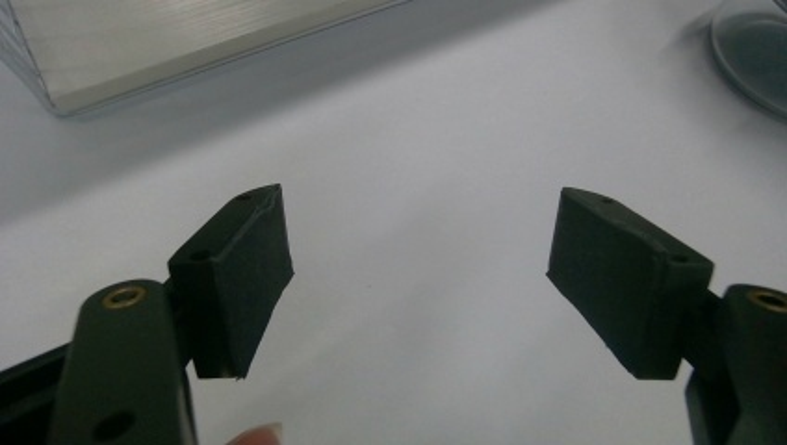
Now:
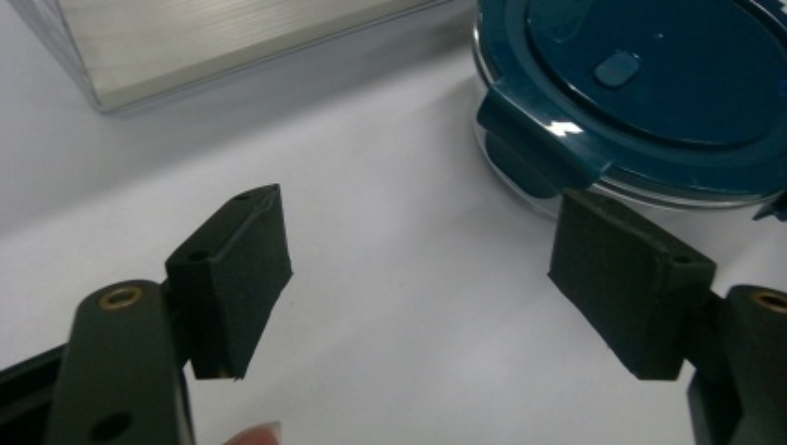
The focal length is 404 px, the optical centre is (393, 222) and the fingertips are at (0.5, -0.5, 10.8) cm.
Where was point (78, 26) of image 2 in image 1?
[31, 26]
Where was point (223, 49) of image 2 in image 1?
[187, 48]
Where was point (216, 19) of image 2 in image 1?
[178, 17]
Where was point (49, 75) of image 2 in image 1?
[0, 77]
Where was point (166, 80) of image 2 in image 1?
[125, 82]
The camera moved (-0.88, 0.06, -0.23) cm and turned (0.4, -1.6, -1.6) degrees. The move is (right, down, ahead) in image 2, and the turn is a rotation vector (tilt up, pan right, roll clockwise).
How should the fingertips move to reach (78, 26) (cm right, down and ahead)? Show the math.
Same point in image 1: (31, 26)
Lens distortion: small
Without the rotation = (31, 26) rotated by (-0.4, 1.6, 1.6) degrees = (57, 24)
Parallax in x = 57 − 78 = -21 px
Pixels from centre = 57 − 393 = -336 px
Depth = (focal length × move right − pixels from centre × move ahead) / parallax = (404 × (-0.88) − (-336) × (-0.23)) / (-21) = (-355.52 − 77.28) / (-21) = -432.8 / (-21) = 20.6 cm
Right of the camera ≈ -16.2 cm
Down from the camera ≈ -10.1 cm
From the fingertips = (right, down, depth) − fingertips = (-16.2, -10.1, 20.6) − (0.5, -0.5, 10.8) = (-16.7, -9.6, 9.8) cm
Would closing now pinch that exact spot? no
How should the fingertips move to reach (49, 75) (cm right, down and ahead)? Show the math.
Same point in image 1: (0, 77)
Lens distortion: small, but the shift is too small to rely on once the turn is undone
Depth by eye ≈ 21.2 cm
Right of the camera ≈ -18.3 cm
Down from the camera ≈ -7.8 cm
From the fingertips = (right, down, depth) − fingertips = (-18.3, -7.8, 21.2) − (0.5, -0.5, 10.8) = (-18.8, -7.3, 10.4) cm
Would closing now pinch that exact spot? no
